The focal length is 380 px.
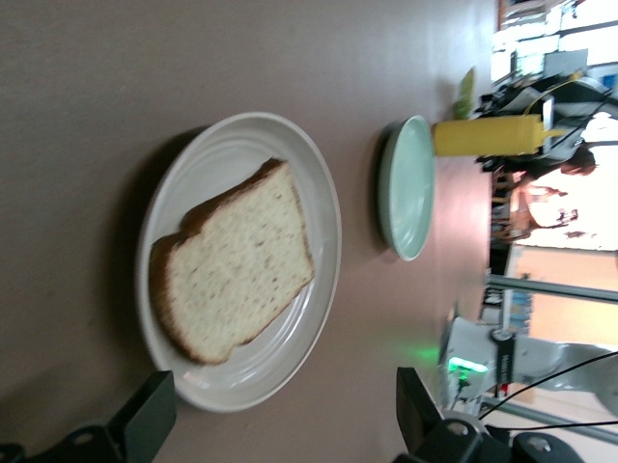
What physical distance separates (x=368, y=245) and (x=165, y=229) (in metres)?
0.304

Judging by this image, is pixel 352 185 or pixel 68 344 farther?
pixel 352 185

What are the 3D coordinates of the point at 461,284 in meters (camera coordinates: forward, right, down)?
(1.051, 0.419, 0.137)

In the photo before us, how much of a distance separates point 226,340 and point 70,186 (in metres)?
0.126

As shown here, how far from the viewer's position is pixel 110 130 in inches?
7.24

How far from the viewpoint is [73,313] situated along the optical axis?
0.576 ft

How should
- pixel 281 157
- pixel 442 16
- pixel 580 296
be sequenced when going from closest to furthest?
pixel 281 157, pixel 442 16, pixel 580 296

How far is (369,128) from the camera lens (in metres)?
0.447

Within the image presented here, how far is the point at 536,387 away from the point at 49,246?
0.964 metres

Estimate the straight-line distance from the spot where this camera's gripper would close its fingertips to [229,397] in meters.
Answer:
0.099

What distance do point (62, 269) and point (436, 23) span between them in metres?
0.714

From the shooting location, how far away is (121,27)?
0.607 ft

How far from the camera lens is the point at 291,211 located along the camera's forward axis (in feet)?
0.943

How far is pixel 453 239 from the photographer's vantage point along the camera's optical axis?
91.5 cm

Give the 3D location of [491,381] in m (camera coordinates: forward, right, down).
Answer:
(0.865, 0.417, 0.341)

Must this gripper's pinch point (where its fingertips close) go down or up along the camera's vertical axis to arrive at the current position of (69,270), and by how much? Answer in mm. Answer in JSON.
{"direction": "up", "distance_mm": 46}

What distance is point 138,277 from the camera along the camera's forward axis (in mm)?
186

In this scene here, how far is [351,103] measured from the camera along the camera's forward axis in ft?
1.315

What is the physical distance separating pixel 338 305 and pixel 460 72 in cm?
69.5

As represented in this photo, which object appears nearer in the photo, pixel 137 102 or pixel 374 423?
pixel 137 102

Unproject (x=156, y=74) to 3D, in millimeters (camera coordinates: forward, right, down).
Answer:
(203, -85, -88)

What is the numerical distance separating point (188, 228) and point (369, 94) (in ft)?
1.021

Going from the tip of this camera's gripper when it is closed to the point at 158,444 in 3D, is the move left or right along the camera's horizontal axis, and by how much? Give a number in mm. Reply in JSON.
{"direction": "left", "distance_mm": 45}

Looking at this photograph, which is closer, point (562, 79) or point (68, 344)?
point (68, 344)

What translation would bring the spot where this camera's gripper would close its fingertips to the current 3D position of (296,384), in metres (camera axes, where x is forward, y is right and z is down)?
(0.184, -0.004, 0.077)

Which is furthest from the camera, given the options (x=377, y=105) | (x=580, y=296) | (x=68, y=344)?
(x=580, y=296)

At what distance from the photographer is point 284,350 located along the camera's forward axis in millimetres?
298
